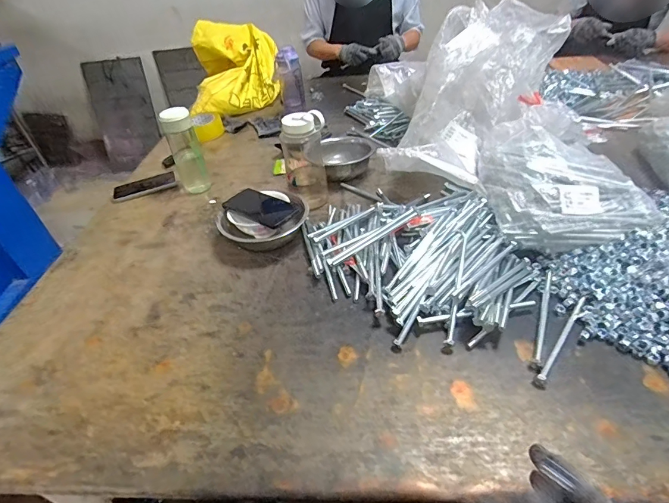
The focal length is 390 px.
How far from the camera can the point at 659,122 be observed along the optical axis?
2.958 ft

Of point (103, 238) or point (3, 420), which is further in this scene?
point (103, 238)

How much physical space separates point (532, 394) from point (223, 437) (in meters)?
0.413

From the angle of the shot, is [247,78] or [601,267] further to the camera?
[247,78]

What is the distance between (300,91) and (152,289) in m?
0.858

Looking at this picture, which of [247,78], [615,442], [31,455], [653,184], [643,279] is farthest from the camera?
[247,78]

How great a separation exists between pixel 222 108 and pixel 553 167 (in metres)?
1.090

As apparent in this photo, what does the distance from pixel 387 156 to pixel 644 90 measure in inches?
37.81

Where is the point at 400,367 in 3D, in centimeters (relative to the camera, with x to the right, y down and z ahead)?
(9.7, 16.9, 56.8)

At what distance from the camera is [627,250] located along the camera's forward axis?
0.638 m

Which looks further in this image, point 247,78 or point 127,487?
point 247,78

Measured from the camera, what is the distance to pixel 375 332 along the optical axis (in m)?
0.622

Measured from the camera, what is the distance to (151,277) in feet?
2.512

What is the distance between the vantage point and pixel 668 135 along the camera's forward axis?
84.3 cm

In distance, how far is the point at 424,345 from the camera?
59.7cm

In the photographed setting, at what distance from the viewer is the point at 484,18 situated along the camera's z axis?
850 mm

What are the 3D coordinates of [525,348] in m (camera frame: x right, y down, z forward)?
(0.281, 0.142, 0.574)

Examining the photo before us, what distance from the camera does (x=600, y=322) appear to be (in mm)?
584

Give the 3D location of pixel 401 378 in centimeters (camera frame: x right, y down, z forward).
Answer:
(9.5, 18.0, 55.4)

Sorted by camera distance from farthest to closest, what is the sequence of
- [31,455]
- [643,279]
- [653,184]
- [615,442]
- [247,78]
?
[247,78] → [653,184] → [643,279] → [31,455] → [615,442]

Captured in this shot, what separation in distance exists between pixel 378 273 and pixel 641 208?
0.460 meters

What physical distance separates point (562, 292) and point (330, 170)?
563 mm

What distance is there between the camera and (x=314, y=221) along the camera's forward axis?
0.877m
